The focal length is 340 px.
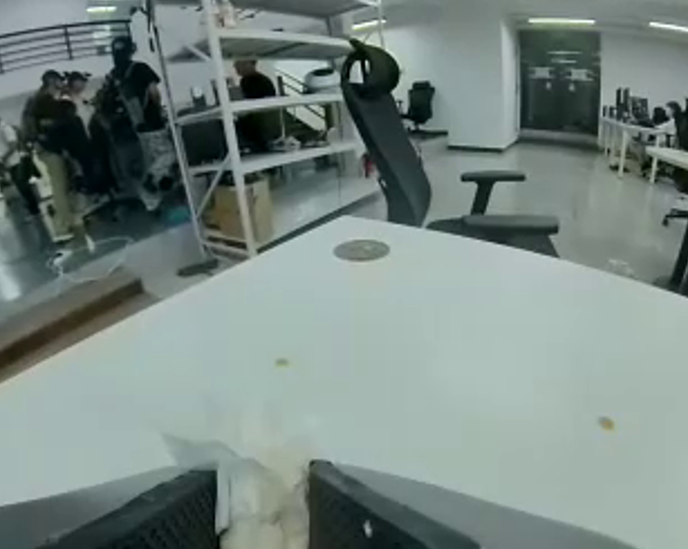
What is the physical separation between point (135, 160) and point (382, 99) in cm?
226.1

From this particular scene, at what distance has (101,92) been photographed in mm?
2111

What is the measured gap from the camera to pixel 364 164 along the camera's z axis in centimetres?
370.2

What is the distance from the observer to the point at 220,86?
67.16 inches

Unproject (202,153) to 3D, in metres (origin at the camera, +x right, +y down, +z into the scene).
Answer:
(-1.038, -0.948, 2.373)

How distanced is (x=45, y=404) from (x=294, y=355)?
0.180m

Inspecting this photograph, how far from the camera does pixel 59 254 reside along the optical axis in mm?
1957

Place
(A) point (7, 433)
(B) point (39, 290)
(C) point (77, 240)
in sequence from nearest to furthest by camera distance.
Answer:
(A) point (7, 433) → (B) point (39, 290) → (C) point (77, 240)

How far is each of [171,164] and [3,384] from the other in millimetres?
2855

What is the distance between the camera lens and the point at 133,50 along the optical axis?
83.86 inches

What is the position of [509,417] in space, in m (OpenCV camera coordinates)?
(0.089, 0.072, 0.167)

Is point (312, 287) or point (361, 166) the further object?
point (361, 166)

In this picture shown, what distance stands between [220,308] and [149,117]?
280.7cm

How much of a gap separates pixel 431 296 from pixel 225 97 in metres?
1.919

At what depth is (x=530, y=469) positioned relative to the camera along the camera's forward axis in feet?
0.456

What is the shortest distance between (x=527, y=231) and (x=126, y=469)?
3.032ft

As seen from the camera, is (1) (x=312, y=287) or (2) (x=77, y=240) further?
(2) (x=77, y=240)

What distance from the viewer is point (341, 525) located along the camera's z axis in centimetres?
8.1

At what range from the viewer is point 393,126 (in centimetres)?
113.3

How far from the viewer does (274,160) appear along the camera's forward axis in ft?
6.989

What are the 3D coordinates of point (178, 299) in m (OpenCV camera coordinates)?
(-0.153, 0.022, 0.289)

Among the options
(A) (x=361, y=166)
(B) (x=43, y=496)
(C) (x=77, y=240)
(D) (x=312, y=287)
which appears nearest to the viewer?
(B) (x=43, y=496)

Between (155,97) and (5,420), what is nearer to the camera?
(5,420)
